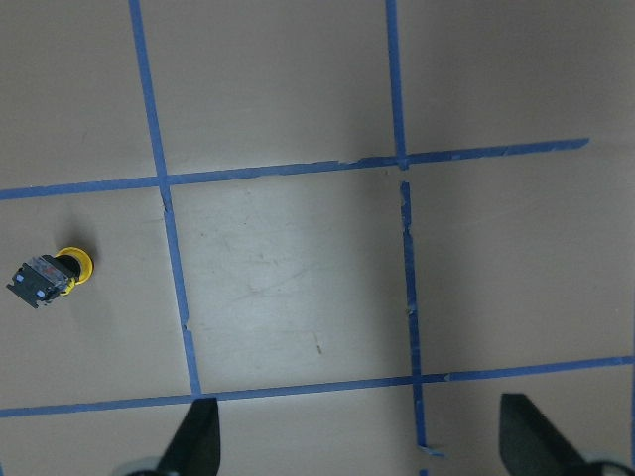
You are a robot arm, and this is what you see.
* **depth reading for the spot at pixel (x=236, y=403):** 20.1 in.
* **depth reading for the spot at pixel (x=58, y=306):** 19.2 in.
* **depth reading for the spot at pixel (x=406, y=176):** 18.2 in.
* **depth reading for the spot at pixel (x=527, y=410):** 5.2 in.
